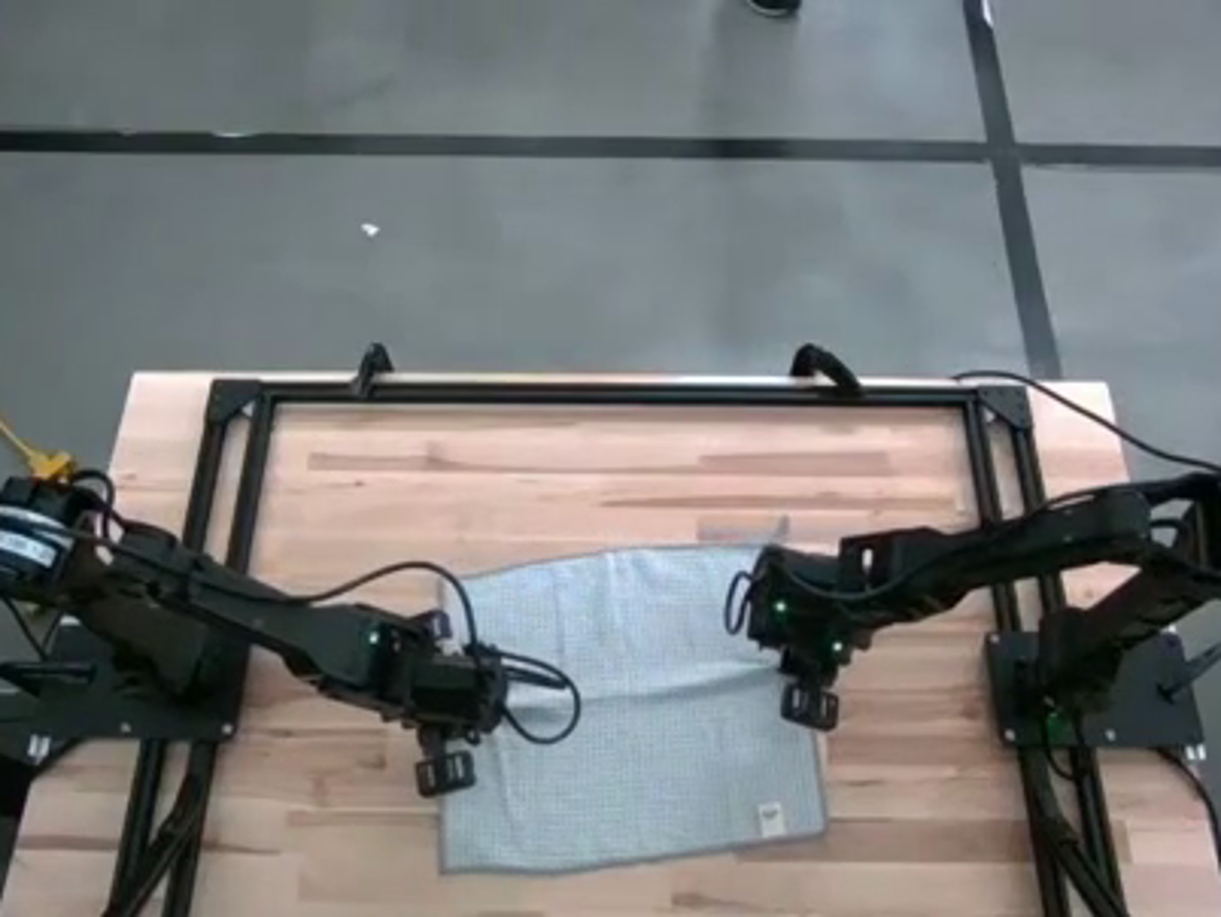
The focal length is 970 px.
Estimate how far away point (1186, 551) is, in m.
0.719
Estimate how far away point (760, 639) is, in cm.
93.5
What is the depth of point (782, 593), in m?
0.871
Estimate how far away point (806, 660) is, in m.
0.976
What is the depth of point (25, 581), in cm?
66.8
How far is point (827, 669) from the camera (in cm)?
97.7
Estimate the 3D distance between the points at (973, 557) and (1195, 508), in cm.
15.7
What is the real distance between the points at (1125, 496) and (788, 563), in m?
0.272
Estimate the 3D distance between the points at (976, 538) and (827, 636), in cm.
19.6
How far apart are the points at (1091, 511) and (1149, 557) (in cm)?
5.0
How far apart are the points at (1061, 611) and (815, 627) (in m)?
0.229
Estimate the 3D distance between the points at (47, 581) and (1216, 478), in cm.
84.1
